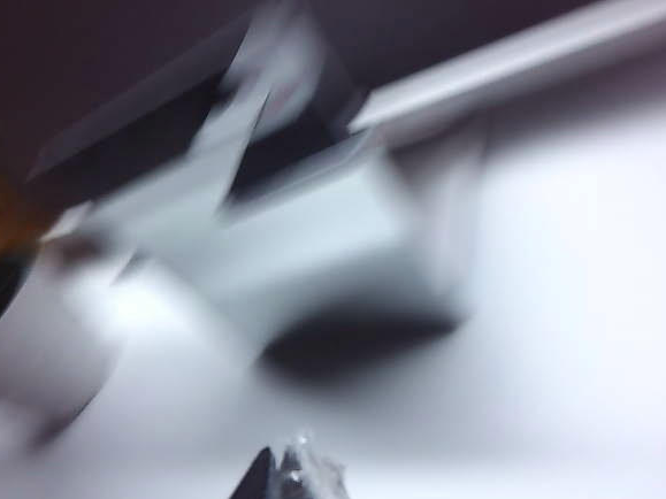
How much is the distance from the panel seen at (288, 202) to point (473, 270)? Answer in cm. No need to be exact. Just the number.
16
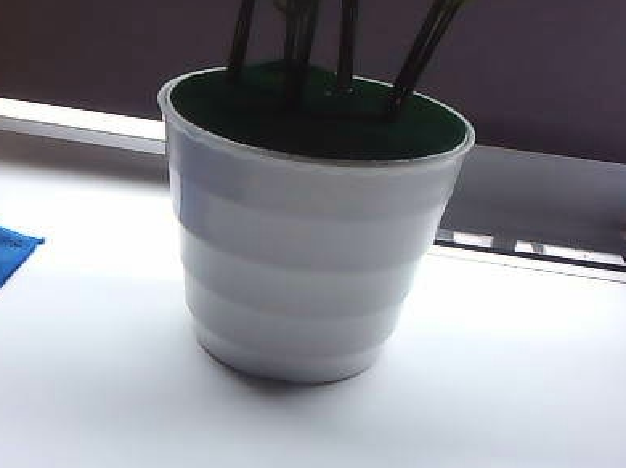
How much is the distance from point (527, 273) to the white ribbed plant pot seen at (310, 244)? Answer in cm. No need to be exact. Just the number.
26
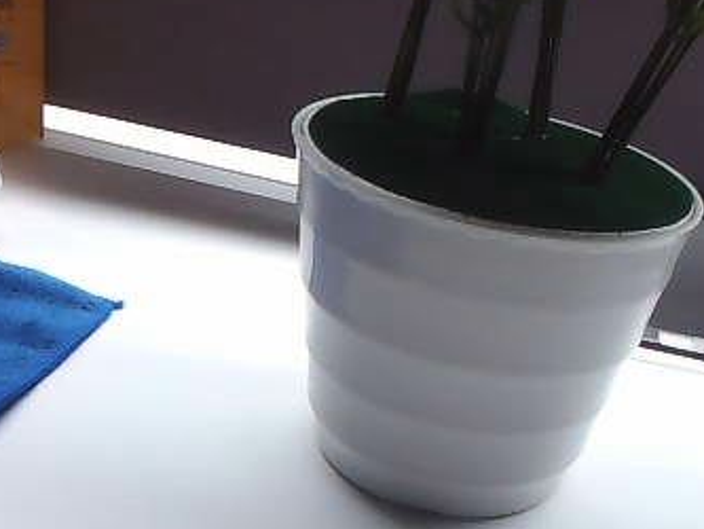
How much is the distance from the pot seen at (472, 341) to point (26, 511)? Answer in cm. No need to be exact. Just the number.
17
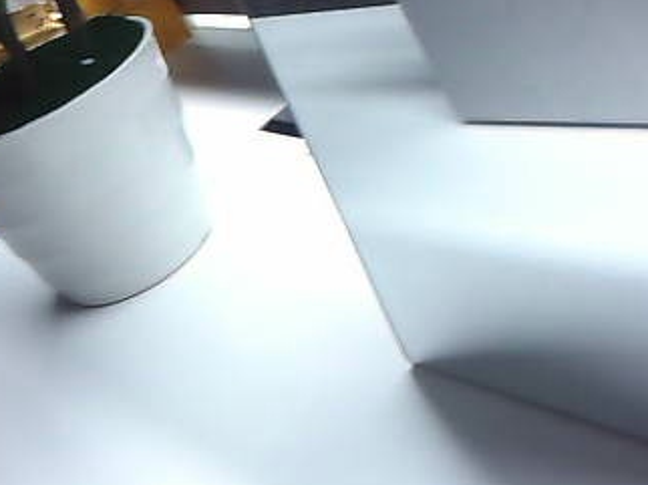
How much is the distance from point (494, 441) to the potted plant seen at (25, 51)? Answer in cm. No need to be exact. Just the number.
37
